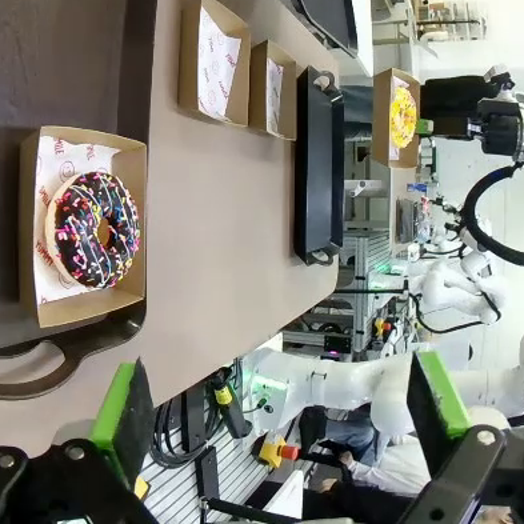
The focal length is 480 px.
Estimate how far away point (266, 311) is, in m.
0.78
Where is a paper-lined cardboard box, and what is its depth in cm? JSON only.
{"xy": [383, 84], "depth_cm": 65.4}
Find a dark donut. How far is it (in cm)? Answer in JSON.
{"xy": [92, 198], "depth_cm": 35.4}
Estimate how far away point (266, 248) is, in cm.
78.3
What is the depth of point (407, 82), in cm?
69.3
